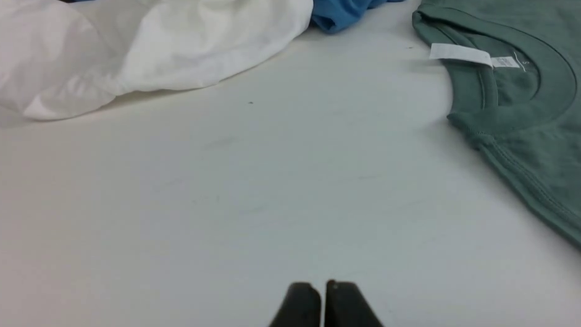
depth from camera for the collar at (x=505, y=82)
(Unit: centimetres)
39.5 centimetres
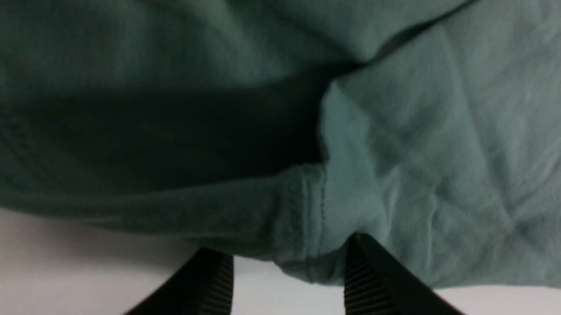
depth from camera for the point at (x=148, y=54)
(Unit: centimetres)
9.4 centimetres
